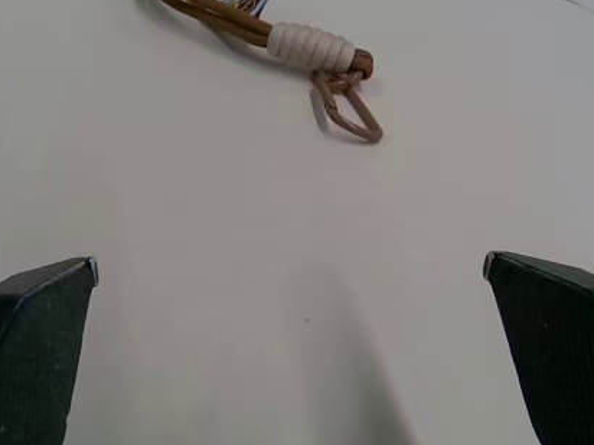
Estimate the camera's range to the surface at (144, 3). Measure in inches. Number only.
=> 10.4
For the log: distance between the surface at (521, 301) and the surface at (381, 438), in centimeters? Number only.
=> 5.3
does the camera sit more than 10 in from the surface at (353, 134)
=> no
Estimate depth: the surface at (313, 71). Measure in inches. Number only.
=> 9.4
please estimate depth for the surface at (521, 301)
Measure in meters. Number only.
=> 0.094
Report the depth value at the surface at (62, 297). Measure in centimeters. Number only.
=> 8.5
